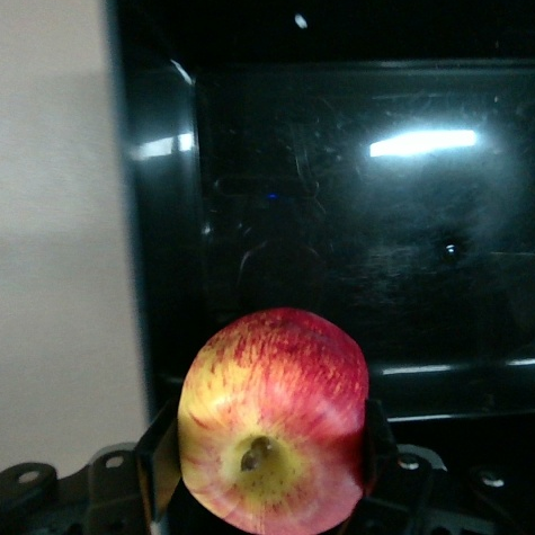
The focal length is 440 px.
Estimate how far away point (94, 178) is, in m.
0.24
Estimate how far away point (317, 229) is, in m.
0.26
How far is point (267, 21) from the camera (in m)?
0.19
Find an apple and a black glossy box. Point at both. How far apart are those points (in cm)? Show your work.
Apple: at (275, 422), depth ≈ 12.6 cm
Black glossy box: at (388, 253), depth ≈ 26.3 cm
Difference across the image ≈ 8.0 cm
Depth difference = 26.3 − 12.6 = 13.7 cm
Distance = √(difference across the image² + depth difference²) = √(8.0² + 13.7²) = 15.9 cm
